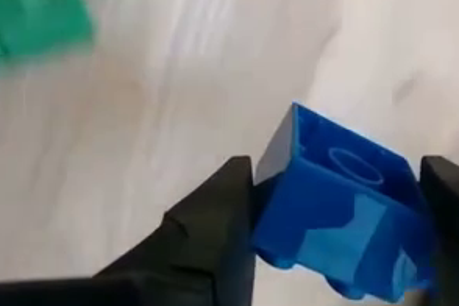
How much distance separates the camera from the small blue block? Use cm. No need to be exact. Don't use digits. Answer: nine centimetres
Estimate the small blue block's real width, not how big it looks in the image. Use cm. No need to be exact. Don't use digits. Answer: four centimetres
